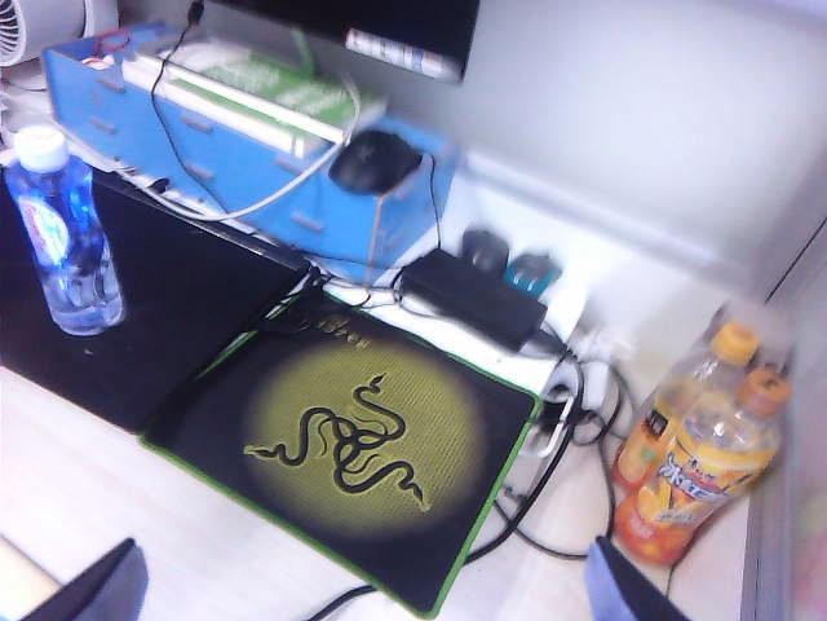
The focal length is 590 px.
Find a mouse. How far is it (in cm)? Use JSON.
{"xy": [376, 161], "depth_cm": 61.8}
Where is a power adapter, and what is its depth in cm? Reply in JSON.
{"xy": [472, 298], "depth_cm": 65.0}
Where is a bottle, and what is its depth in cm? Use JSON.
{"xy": [65, 233], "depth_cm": 44.6}
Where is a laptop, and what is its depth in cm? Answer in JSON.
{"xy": [169, 312], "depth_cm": 55.9}
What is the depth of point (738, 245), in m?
0.686
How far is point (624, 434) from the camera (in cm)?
66.1
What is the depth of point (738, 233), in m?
0.681
